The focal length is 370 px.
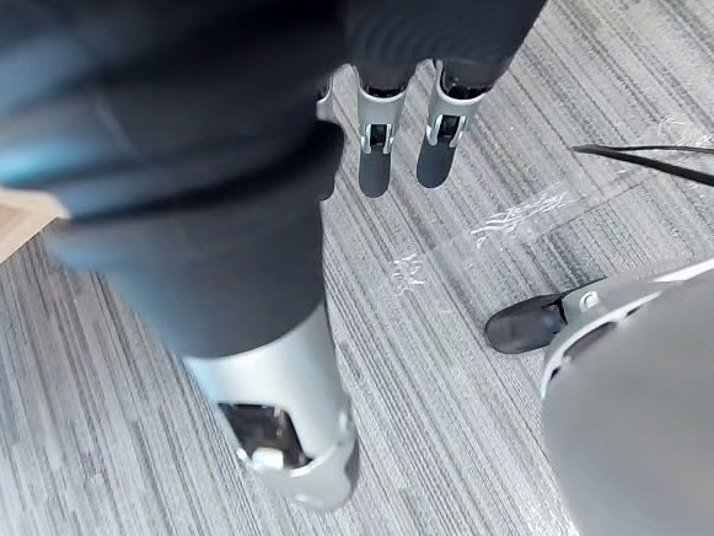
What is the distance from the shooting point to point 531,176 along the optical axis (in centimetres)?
57.1

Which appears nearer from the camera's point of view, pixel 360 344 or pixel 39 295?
pixel 360 344

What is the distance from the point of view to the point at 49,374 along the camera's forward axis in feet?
2.69

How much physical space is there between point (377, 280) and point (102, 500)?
0.74m

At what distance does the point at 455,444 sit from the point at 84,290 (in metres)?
0.83

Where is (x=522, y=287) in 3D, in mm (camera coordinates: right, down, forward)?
(237, 28, 559)

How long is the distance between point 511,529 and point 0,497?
1.14 meters

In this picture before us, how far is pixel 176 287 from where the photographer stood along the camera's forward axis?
0.155 feet

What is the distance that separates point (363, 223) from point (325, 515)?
485mm

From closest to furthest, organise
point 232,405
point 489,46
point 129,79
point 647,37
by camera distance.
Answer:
point 129,79 → point 232,405 → point 489,46 → point 647,37

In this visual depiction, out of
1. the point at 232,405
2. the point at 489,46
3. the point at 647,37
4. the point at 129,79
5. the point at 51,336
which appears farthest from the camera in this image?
the point at 51,336

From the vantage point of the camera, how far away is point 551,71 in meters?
0.58

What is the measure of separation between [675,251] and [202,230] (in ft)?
2.09

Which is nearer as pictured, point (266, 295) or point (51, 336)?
point (266, 295)

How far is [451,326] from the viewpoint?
1.901 feet

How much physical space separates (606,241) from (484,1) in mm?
565

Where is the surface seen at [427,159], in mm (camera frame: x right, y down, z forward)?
(32, -50, 177)

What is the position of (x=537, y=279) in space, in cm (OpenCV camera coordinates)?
(25.5, 1.7, 55.5)

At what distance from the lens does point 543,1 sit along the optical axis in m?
0.08

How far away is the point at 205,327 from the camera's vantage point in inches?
2.04

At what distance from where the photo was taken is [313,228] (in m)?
0.06

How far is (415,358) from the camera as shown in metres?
0.59

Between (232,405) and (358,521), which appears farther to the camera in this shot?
(358,521)
